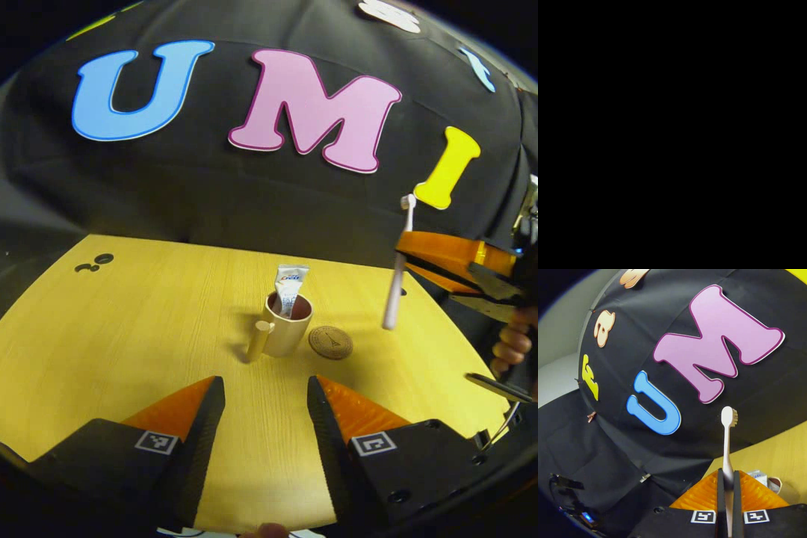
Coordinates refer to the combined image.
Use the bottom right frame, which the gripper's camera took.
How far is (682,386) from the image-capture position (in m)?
0.55

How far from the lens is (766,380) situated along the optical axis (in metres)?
0.37

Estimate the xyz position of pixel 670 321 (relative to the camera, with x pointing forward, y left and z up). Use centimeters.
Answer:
(43.0, 3.1, 31.2)

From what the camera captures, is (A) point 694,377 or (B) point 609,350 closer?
(A) point 694,377

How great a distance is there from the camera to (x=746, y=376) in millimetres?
402

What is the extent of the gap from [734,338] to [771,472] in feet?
1.60

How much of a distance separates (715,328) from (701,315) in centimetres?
7.1

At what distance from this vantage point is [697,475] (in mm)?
891

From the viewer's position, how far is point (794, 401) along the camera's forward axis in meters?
0.35

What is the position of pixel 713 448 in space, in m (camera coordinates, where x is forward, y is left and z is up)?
(0.691, -0.196, -0.265)

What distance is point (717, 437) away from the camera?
62.2 cm

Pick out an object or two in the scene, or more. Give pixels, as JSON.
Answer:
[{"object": "toothbrush", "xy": [727, 440]}]

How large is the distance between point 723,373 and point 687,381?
5.40 inches

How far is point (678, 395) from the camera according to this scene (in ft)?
1.92

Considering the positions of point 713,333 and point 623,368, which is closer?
point 713,333

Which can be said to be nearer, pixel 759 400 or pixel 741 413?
pixel 759 400

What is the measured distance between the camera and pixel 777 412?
1.341 ft

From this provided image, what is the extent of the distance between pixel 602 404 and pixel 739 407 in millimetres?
930
